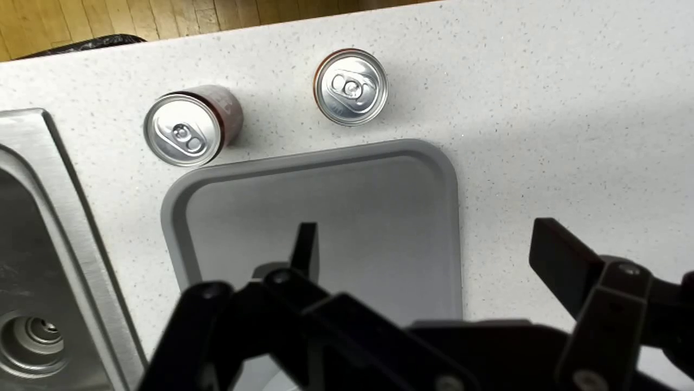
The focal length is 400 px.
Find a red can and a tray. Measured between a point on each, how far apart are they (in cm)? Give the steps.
Red can: pixel (187, 130), depth ≈ 29.2 cm
Tray: pixel (331, 217), depth ≈ 43.3 cm
Gap across the image ≈ 12.2 cm
Depth gap = 43.3 − 29.2 = 14.1 cm
Distance = √(gap across the image² + depth gap²) = √(12.2² + 14.1²) = 18.6 cm
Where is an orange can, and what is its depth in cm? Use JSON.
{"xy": [351, 88], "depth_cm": 29.1}
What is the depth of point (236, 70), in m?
0.379
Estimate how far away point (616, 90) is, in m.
0.424
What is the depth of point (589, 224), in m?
0.472
